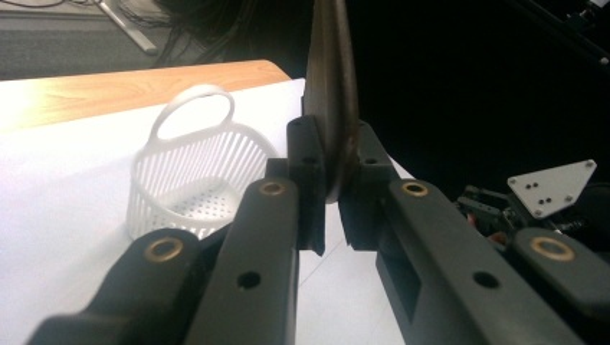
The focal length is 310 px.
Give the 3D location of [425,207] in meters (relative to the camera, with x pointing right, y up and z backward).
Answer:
(0.028, -0.008, -0.073)

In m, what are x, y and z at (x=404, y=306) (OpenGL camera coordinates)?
(0.023, -0.031, -0.072)

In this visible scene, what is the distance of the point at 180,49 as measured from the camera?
1.597 metres

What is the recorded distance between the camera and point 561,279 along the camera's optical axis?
0.054 metres

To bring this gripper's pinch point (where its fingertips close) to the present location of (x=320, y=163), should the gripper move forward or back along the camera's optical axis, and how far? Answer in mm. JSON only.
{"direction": "back", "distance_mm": 18}

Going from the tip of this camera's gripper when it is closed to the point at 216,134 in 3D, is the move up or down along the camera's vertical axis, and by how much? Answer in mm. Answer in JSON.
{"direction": "up", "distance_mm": 34}

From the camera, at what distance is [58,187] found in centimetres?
28.8

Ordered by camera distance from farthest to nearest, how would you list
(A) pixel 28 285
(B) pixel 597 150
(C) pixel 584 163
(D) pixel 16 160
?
(B) pixel 597 150, (C) pixel 584 163, (D) pixel 16 160, (A) pixel 28 285

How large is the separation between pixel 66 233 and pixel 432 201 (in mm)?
306

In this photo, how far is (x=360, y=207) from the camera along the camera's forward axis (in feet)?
0.291

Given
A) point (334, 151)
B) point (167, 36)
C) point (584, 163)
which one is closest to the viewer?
point (334, 151)

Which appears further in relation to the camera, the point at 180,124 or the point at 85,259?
the point at 180,124

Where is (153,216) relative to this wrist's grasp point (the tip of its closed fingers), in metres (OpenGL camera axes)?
(-0.119, -0.038, -0.127)

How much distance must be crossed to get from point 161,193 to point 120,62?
134.7 cm

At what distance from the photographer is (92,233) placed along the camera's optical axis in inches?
10.85

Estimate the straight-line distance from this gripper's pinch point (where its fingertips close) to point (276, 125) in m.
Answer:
0.426

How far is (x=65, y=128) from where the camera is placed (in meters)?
0.333

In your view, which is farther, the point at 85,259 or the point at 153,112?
the point at 153,112

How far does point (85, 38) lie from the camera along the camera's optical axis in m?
1.363

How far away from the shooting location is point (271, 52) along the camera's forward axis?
1380 millimetres

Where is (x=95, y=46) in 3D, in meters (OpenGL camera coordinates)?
(-0.919, 0.554, -1.358)

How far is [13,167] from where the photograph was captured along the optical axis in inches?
11.07

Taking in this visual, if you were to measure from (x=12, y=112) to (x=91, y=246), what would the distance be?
0.197m

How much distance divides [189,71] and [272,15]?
91.4 centimetres

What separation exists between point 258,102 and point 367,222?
1.597 feet

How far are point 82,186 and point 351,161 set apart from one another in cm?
31.2

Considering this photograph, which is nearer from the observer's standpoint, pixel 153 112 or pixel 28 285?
pixel 28 285
